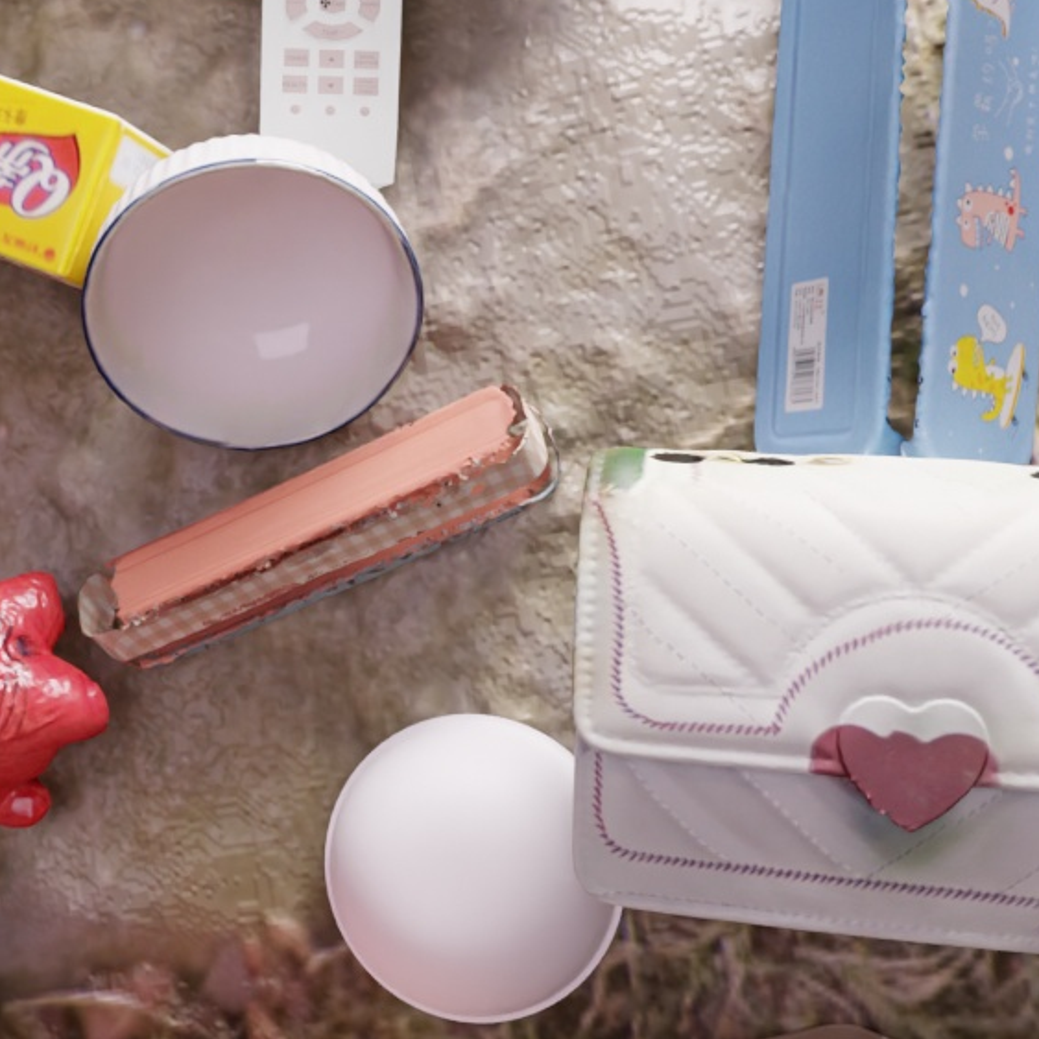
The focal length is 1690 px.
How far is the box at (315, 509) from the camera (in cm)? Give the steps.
Edges: (92, 637), (546, 429)
Physical span ≈ 18.4 cm
Span in pixels = √((546 - 92)² + (637 - 429)²) = 499 px
Distance = focal length · physical span / span in pixels = 1690 · 18.4 / 499 = 62.3 cm
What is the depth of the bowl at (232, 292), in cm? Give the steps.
Edges: (81, 294), (424, 294)
Physical span ≈ 12.2 cm
Span in pixels = 424 - 81 = 343 px
Distance = focal length · physical span / span in pixels = 1690 · 12.2 / 343 = 60.1 cm
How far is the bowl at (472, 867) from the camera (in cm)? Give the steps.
Edges: (472, 713), (472, 1023)
Physical span ≈ 10.8 cm
Span in pixels = 1023 - 713 = 310 px
Distance = focal length · physical span / span in pixels = 1690 · 10.8 / 310 = 58.9 cm
